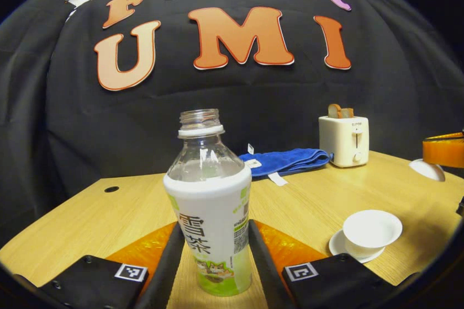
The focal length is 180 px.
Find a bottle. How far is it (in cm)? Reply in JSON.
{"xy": [208, 176], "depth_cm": 9.4}
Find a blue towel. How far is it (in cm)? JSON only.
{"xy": [294, 161], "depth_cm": 51.5}
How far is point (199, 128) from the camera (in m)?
0.102
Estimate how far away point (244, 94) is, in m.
0.580
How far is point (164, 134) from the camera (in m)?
0.620
